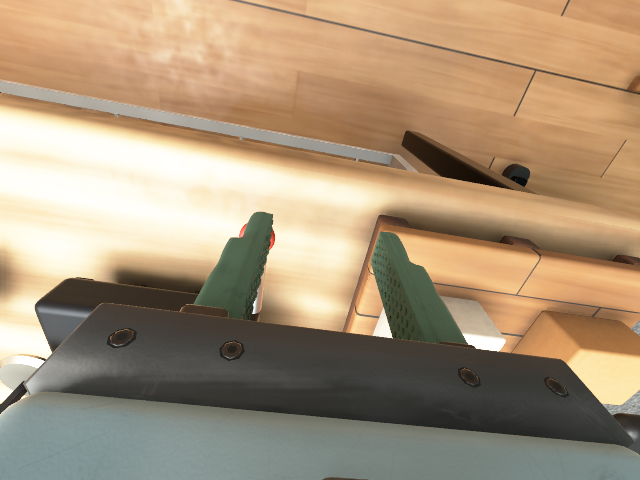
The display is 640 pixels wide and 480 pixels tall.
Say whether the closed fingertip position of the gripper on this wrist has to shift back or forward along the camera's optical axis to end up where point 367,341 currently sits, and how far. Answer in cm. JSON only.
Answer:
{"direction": "back", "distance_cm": 8.8}

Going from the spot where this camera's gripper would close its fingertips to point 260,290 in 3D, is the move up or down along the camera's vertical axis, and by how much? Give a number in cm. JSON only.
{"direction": "down", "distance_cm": 3.8}

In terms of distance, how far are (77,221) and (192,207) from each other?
104mm

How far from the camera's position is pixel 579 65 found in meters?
0.844

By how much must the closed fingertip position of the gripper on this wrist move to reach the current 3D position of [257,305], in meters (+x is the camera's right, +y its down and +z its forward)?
(-0.050, 0.050, 0.064)

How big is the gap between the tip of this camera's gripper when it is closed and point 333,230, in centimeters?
10.7

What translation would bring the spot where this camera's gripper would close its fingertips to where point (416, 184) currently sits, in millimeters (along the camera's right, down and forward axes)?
(80, -47, 92)

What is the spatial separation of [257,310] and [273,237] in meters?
0.074

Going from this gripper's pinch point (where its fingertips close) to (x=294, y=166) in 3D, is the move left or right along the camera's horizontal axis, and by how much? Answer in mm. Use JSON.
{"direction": "left", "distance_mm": 23}

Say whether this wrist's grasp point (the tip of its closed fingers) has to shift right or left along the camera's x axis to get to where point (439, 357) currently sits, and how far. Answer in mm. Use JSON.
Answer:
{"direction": "right", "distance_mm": 25}

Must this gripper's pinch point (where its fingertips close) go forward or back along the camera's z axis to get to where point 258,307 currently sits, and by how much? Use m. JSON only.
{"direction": "forward", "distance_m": 0.066}

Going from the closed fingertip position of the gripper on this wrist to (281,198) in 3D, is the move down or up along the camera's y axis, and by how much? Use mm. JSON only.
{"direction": "up", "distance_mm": 35}

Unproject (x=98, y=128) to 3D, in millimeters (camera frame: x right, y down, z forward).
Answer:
(-170, -86, 219)

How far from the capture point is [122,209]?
0.247m

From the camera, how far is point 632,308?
0.255 meters

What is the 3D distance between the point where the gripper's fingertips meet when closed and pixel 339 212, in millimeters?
102

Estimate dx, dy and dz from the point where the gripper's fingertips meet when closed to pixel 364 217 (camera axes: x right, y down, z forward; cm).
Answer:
(3.7, -1.9, 10.0)

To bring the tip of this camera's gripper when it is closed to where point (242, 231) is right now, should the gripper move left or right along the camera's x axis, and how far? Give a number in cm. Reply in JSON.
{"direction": "left", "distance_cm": 4.9}

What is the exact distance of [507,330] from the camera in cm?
26.6

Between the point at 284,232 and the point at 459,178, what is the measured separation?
41.7cm
